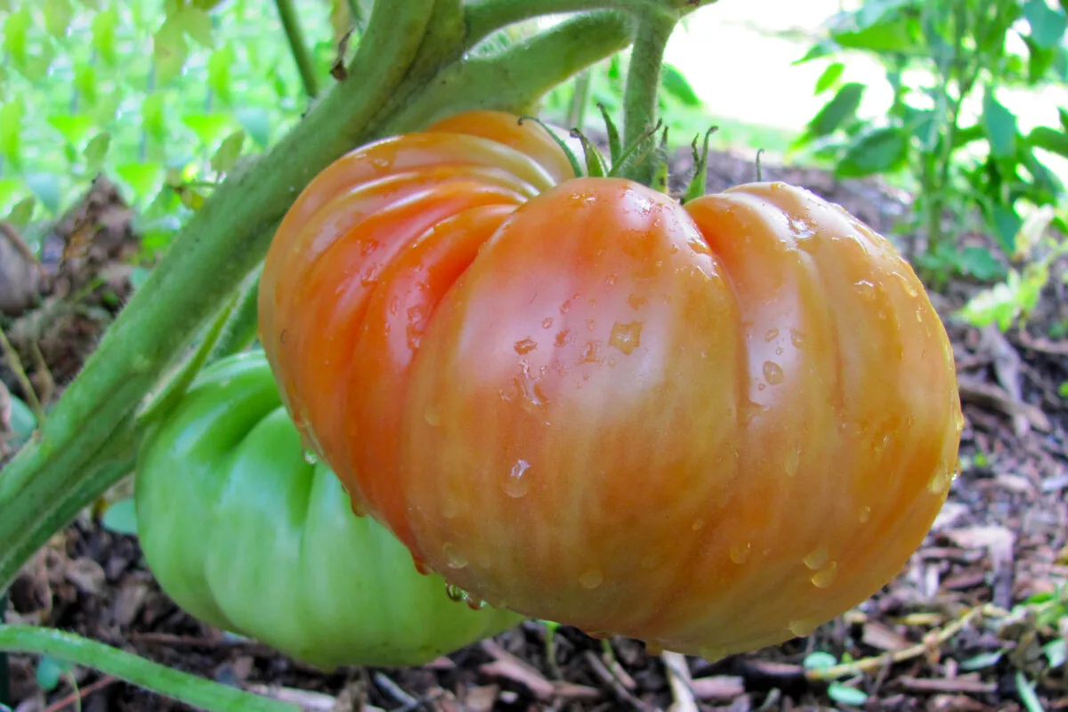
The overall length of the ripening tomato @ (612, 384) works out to 4 inches.
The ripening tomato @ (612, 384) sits 8 inches from the camera.
